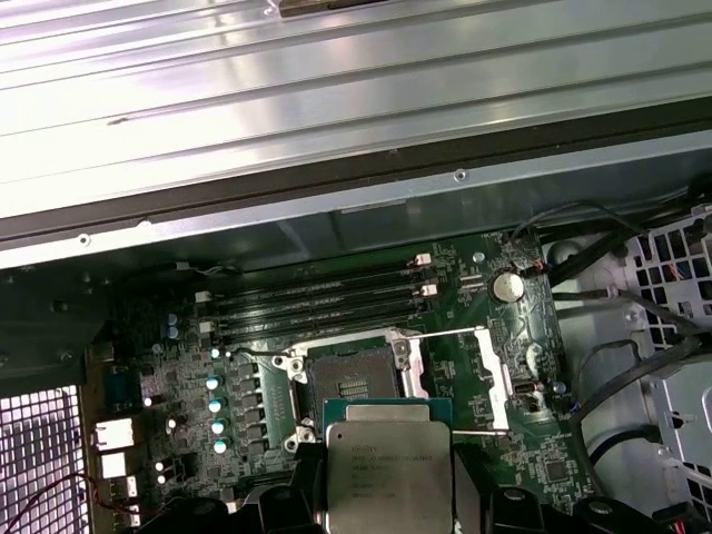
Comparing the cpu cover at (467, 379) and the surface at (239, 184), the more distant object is the cpu cover at (467, 379).
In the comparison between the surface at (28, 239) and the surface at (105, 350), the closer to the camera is the surface at (28, 239).
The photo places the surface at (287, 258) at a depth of 28.8cm.
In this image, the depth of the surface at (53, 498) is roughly 23.3cm.
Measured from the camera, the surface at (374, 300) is 29.9cm away.
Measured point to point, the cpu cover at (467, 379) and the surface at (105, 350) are 23.6cm apart.
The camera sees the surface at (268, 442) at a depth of 29.2cm.
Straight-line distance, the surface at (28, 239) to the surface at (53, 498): 15.7cm.
